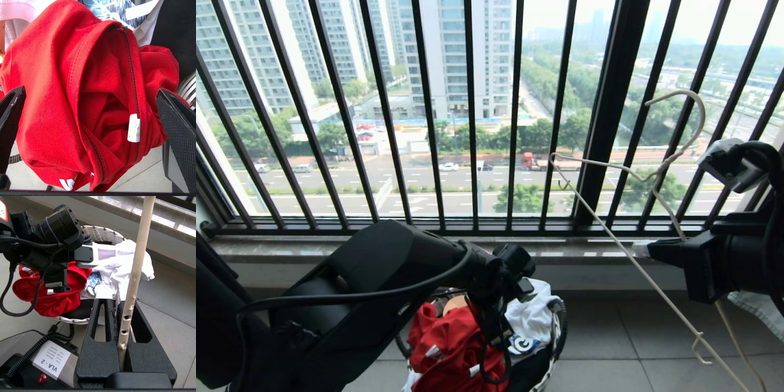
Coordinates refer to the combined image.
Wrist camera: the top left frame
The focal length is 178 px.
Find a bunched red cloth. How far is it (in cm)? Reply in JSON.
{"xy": [64, 81], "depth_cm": 15.2}
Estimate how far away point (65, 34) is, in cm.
15.6
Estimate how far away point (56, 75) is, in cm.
14.7
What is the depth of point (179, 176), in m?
0.401
